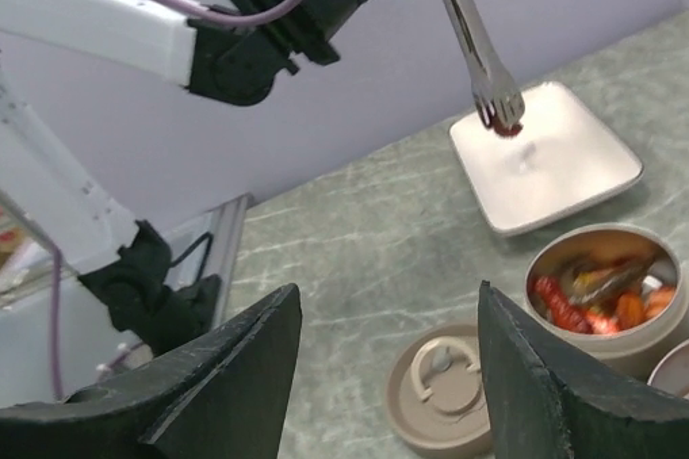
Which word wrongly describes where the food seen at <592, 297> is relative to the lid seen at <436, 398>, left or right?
Left
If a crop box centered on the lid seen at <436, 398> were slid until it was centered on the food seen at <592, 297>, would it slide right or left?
Right
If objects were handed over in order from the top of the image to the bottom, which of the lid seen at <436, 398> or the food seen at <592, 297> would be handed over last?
The lid
